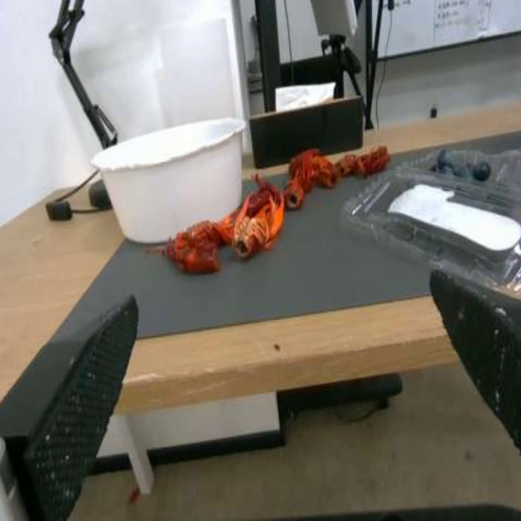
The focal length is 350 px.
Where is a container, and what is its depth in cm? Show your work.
Position in the image: (174, 178)
Edges: (112, 203), (241, 153)
Span in the image = √((241 − 112)² + (203 − 153)²) = 138 px
Actual span ≈ 18.3 cm
Depth = focal length × actual span / span in the image = 350 × 18.3 / 138 = 46.4 cm
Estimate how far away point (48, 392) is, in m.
0.078
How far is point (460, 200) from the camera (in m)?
0.351
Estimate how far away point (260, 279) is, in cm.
36.0
